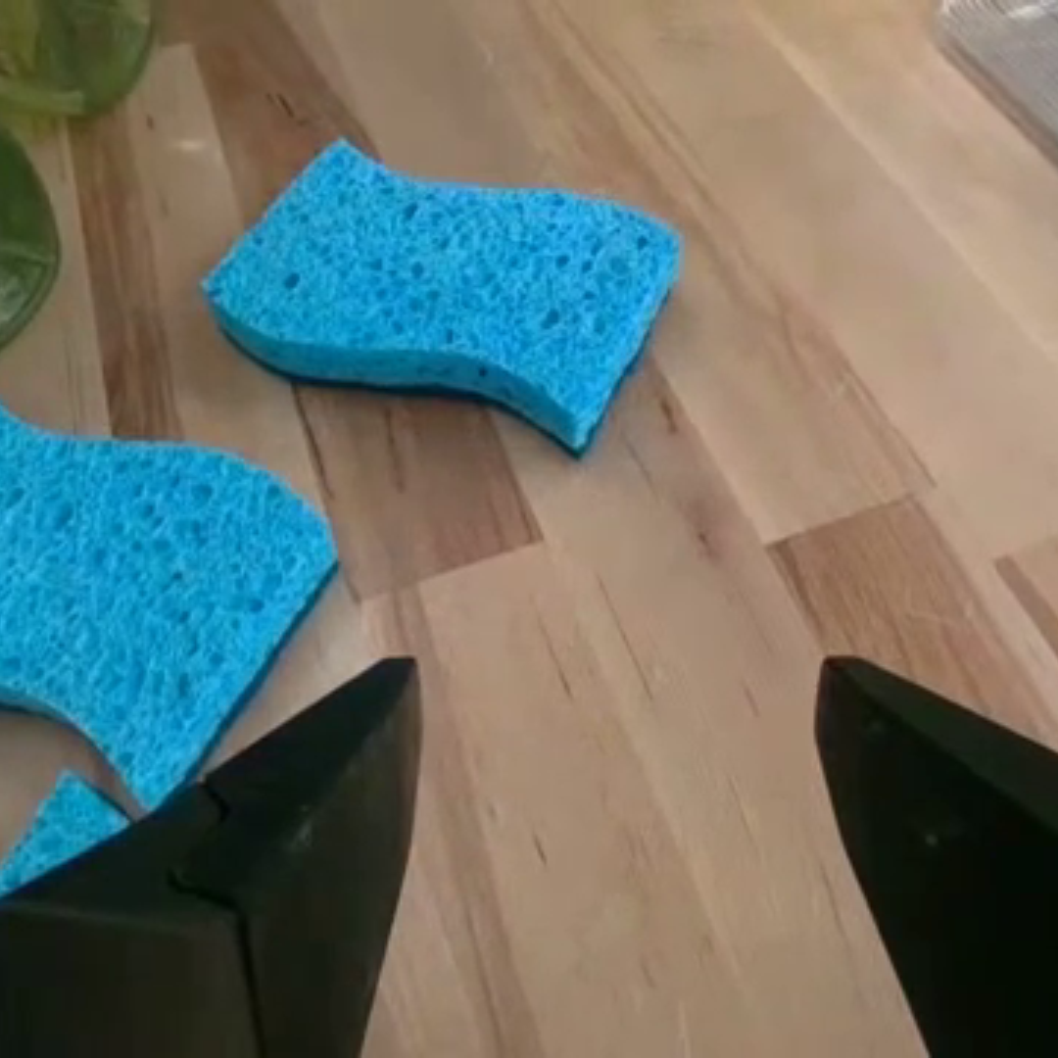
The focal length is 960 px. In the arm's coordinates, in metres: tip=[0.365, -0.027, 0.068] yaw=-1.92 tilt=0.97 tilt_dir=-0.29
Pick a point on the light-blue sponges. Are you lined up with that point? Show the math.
Light-blue sponges: at (27, 574)
Spot straight below the gripper: (637, 876)
Gap right in the image ≈ -0.120 m
Gap up in the image ≈ 0.055 m
Image right, in the arm's axes = (cos(yaw), sin(yaw)) = (cos(-1.92), sin(-1.92)) = (-0.342, -0.940)
Image up, in the arm's axes = (-sin(yaw), cos(yaw)) = (0.940, -0.342)
Move = gap right × image right + gap up × image up = -0.120 × (-0.342, -0.940) + 0.055 × (0.940, -0.342) = (0.093, 0.094) m
Goal = tip + move = (0.365, -0.027) + (0.093, 0.094) = (0.458, 0.067) m
Distance to move = √(0.093² + 0.094²) = 0.132 m
Lined up (within 0.02 m)? 0.132 ≥ 0.02, so no
